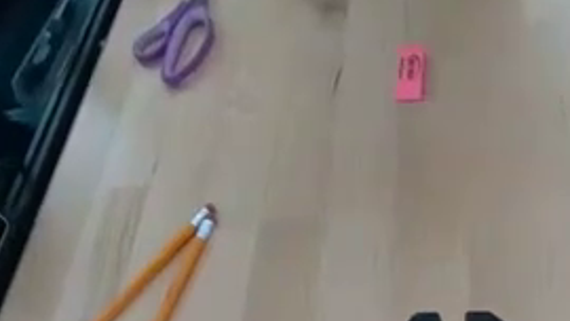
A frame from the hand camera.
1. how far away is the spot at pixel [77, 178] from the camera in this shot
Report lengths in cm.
Approximately 56.1 centimetres.
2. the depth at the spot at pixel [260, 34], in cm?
Depth: 59.8 centimetres.
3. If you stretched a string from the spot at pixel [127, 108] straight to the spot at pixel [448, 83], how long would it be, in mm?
Approximately 265 millimetres.
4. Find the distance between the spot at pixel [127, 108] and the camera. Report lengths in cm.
The spot at pixel [127, 108] sits about 59.5 centimetres away.
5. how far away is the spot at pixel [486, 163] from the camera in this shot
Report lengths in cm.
Approximately 43.8 centimetres.
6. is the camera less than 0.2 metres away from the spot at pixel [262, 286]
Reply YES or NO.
NO
